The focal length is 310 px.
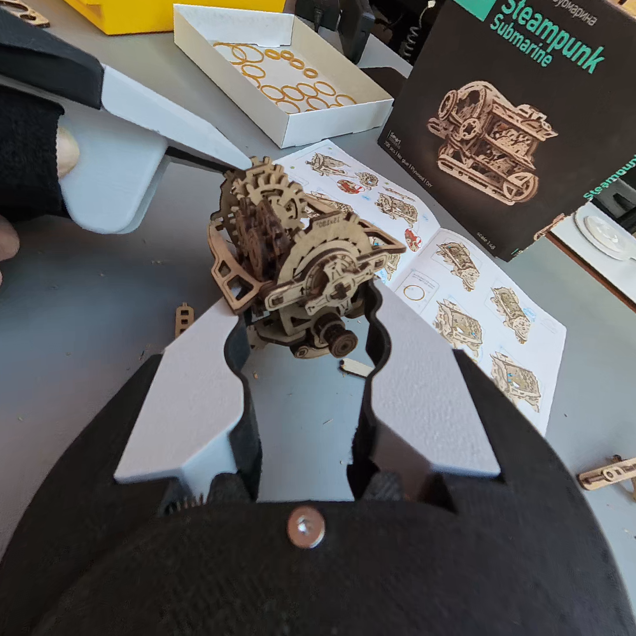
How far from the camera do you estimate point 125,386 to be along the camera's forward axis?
0.263 feet

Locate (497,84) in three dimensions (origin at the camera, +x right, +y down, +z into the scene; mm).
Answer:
(148, -194, 257)

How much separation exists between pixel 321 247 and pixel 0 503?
0.159 meters

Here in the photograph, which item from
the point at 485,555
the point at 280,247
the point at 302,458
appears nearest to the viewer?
the point at 485,555

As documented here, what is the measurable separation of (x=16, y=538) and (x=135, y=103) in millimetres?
133

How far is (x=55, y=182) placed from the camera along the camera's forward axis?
0.110 metres

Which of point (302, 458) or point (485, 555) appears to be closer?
point (485, 555)

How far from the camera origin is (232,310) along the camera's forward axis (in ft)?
0.361

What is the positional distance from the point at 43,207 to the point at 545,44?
13.10 inches

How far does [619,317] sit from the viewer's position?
0.349 m

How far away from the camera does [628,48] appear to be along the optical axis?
202mm

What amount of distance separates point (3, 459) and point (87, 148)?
0.131 metres

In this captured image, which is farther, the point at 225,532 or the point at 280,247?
the point at 280,247

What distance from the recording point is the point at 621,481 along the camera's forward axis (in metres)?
0.234

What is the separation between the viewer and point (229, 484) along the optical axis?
0.195 ft

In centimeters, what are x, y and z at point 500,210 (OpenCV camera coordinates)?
(17.3, -10.4, 30.0)

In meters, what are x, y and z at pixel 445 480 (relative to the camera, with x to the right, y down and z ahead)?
(0.024, 0.031, 0.062)

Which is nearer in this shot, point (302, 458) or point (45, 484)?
point (45, 484)

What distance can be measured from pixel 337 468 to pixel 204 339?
4.54 inches

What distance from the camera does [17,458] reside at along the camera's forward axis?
5.10 inches

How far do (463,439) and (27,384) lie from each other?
0.182 metres

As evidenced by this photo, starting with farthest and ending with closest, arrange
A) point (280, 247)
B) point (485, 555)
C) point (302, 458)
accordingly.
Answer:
point (302, 458) → point (280, 247) → point (485, 555)

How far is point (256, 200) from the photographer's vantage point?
136mm
